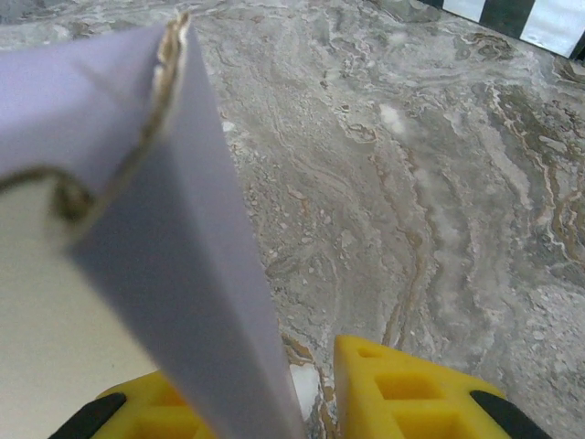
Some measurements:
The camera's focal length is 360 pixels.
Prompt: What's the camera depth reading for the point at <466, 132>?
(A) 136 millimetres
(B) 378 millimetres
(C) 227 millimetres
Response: C

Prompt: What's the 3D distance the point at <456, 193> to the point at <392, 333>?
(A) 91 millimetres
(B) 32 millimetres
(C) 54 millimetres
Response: A

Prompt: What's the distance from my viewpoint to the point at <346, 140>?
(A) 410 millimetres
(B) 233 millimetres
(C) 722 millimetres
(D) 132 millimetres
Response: B

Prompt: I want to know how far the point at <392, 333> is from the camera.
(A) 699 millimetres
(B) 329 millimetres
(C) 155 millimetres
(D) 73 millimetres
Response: C

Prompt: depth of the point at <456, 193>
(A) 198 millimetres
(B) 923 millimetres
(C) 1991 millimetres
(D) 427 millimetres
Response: A

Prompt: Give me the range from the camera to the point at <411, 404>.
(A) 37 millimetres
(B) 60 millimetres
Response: B

